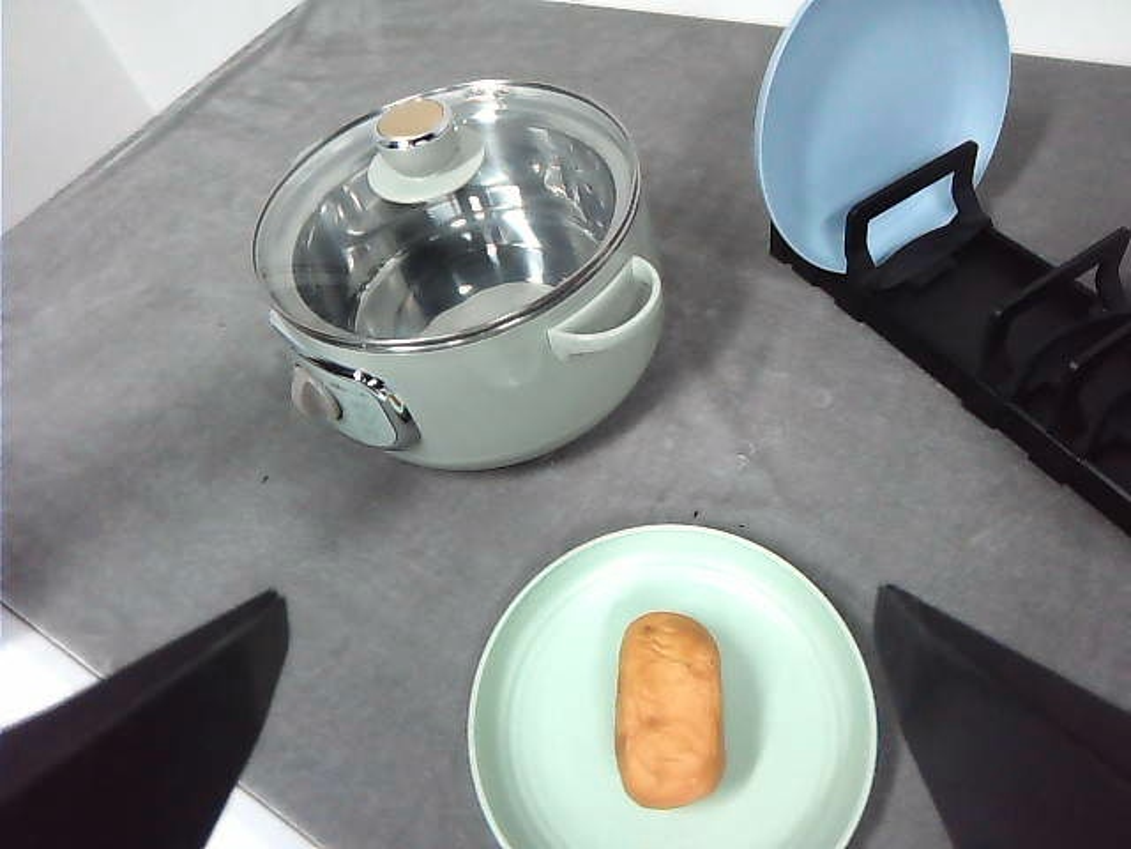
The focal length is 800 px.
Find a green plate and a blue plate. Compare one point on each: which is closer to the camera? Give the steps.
Green plate: pixel (799, 708), depth ≈ 40.2 cm
Blue plate: pixel (877, 87), depth ≈ 52.3 cm
Comparison: 40.2 < 52.3
Closer to the camera: green plate
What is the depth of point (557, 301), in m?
0.426
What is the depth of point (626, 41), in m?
0.821
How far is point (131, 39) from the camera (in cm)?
142.0
